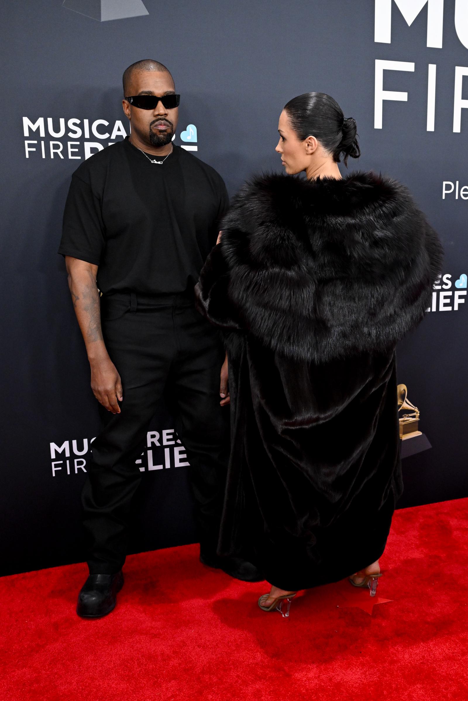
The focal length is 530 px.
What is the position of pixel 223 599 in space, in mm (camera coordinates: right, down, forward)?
(-40, 979, 2076)

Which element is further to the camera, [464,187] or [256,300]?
[464,187]

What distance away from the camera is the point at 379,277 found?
59.9 inches

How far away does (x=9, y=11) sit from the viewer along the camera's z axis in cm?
191

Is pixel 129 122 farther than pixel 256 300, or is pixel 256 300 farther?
pixel 129 122

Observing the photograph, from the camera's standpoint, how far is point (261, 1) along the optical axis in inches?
86.1

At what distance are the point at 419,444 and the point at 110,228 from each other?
1900 millimetres

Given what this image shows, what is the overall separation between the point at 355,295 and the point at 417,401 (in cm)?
148

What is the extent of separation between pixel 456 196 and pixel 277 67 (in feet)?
3.63

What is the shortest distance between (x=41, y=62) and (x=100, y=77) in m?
0.21

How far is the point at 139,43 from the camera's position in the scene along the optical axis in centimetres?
207

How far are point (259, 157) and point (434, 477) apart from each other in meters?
1.90

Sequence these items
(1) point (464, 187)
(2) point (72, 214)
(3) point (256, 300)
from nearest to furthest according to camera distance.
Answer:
(3) point (256, 300)
(2) point (72, 214)
(1) point (464, 187)

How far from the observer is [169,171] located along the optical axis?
6.49 ft

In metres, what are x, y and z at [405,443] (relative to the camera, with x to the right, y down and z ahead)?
(0.89, 0.48, 2.73)

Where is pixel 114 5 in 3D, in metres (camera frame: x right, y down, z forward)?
(-0.46, -1.32, 2.02)

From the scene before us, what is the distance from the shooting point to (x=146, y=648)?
181cm

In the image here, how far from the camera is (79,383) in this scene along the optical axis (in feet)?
7.35

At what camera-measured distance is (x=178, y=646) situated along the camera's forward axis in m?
1.82

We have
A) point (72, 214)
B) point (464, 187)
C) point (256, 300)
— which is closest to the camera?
point (256, 300)

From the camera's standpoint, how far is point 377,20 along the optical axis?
7.73 feet

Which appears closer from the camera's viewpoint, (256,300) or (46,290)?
(256,300)

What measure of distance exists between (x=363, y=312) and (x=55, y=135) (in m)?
1.38
